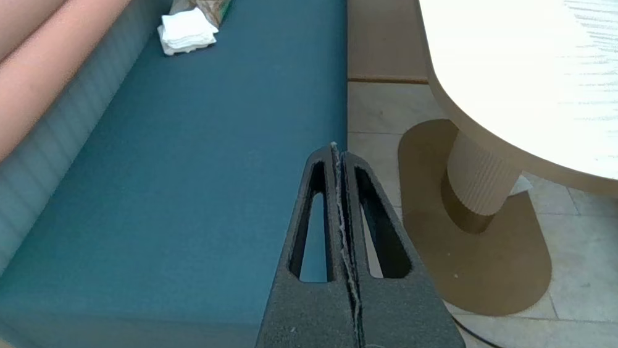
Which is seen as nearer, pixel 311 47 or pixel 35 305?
pixel 35 305

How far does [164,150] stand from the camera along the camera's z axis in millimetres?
737

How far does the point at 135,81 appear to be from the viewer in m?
0.89

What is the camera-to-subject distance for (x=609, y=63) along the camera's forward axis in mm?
424

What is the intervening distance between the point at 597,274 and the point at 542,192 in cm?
28.0

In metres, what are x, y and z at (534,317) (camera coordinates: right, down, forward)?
(0.557, 0.355, 0.996)

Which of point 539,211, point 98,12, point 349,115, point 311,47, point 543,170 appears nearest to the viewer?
point 543,170

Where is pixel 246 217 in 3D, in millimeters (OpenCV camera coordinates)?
(-100, 69, 635)

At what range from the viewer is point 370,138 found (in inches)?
55.62

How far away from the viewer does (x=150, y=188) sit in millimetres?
674

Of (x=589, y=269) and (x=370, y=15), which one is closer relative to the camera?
(x=589, y=269)

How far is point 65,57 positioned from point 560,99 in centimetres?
67.8

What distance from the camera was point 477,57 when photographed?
42.8 cm

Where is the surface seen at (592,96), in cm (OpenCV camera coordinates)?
(27.0, -7.3, 38.5)

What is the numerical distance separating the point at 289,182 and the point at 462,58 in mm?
351

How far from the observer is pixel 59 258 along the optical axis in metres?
0.58

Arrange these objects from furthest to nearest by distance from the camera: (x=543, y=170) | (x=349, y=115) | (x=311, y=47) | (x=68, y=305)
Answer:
(x=349, y=115), (x=311, y=47), (x=68, y=305), (x=543, y=170)

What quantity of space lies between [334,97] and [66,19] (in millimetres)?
501

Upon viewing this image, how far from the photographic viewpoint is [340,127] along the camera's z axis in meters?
0.80

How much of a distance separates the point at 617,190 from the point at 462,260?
80.0cm

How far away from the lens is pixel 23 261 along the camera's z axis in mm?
580

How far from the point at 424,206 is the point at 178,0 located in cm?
90.1

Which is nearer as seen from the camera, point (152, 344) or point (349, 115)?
point (152, 344)
